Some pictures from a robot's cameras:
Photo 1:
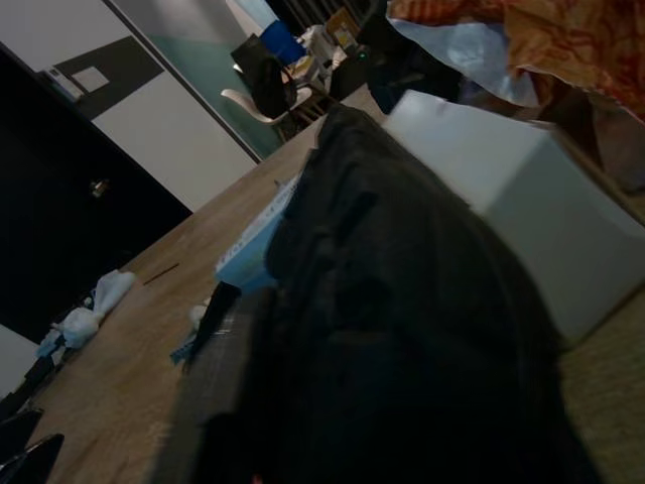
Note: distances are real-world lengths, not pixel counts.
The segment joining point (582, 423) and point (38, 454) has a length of 43.0 centimeters.
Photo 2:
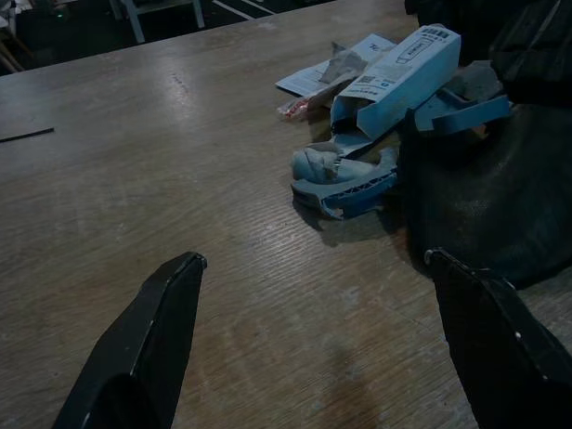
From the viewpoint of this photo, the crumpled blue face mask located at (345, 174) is 21.1 centimeters away.
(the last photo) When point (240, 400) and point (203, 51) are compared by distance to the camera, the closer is point (240, 400).
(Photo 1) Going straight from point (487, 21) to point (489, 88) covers 2.6 centimeters.
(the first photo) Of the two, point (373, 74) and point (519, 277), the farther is point (373, 74).
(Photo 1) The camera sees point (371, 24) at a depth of 27.4 centimeters.
